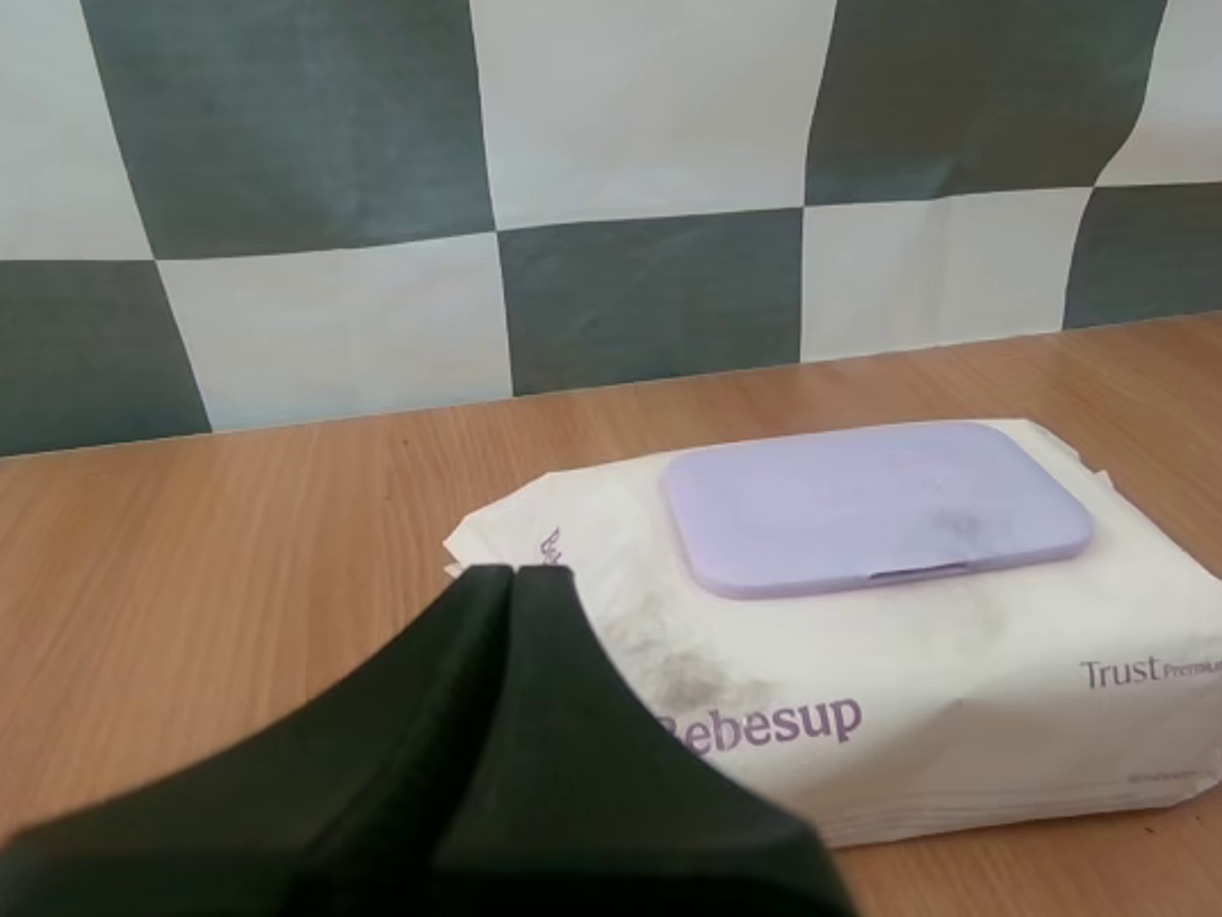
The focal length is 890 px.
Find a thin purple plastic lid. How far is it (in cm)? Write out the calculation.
Location: (908, 500)
Edge pixels: (680, 530), (1057, 483)
Size in pixels = √((1057 − 680)² + (530 − 483)²) = 380 px
Physical size ≈ 10.8 cm
Depth = focal length × physical size / size in pixels = 890 × 10.8 / 380 = 25.3 cm
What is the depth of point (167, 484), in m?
0.400
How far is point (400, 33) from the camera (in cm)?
37.2
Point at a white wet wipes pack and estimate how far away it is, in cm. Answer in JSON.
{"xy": [1106, 678], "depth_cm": 20.8}
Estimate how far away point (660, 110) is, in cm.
40.3
